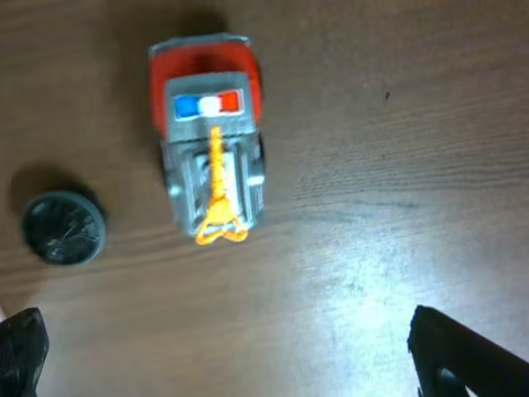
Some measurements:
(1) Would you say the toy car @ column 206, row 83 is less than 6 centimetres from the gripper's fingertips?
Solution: no
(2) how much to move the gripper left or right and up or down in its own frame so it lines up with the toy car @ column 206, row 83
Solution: 0.6 centimetres left; 5.1 centimetres up
